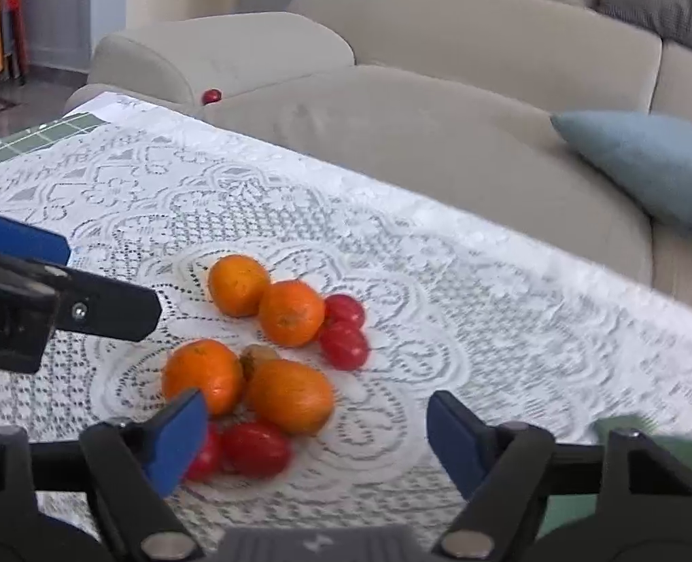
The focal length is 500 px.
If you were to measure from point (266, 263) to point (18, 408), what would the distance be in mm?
226

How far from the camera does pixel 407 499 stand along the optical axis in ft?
0.828

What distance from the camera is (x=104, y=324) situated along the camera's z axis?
0.141 meters

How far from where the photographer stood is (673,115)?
37.56 inches

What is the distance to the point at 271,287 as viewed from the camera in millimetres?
328

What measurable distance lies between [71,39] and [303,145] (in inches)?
83.59

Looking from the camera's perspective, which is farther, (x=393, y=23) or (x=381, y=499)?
(x=393, y=23)

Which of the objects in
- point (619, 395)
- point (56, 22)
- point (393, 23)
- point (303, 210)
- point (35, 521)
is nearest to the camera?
point (35, 521)

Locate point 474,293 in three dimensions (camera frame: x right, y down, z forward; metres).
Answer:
(0.107, 0.011, 0.419)

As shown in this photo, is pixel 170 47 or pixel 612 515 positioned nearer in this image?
pixel 612 515

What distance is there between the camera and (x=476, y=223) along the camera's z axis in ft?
1.733

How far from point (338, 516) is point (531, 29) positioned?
1.178 m

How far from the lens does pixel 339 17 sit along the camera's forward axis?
1.242 metres

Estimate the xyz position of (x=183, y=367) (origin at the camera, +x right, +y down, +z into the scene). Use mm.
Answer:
(-87, 47, 262)

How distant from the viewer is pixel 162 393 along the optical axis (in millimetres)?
267

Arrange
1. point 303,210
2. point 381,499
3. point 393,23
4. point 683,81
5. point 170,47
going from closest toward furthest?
point 381,499 → point 303,210 → point 170,47 → point 683,81 → point 393,23

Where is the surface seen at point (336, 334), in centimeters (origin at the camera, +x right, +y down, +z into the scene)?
(-0.6, 3.3, 32.1)

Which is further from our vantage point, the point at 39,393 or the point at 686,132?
the point at 686,132

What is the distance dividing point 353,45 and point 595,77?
625 millimetres

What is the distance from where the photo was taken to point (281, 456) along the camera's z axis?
0.795 ft

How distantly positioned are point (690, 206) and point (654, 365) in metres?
0.335

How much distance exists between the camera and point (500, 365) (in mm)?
350

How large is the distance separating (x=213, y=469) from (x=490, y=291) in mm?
279
